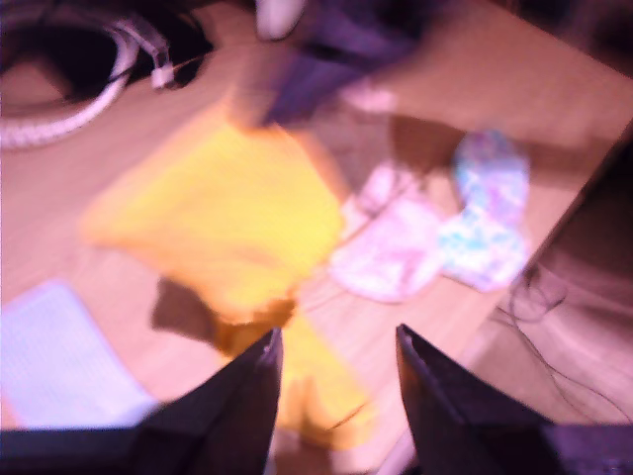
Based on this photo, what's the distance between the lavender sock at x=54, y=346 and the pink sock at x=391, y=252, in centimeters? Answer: approx. 26.6cm
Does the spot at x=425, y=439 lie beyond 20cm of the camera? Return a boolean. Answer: false
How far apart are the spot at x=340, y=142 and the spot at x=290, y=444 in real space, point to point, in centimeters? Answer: approx. 28.2cm
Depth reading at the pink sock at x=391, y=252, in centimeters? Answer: approx. 37.6cm
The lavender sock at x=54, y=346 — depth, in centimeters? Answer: approx. 32.8cm
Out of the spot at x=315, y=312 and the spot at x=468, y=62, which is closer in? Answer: the spot at x=315, y=312
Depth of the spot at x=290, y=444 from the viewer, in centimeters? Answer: approx. 31.2cm
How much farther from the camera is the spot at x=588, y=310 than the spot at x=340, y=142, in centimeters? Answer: approx. 82.5cm
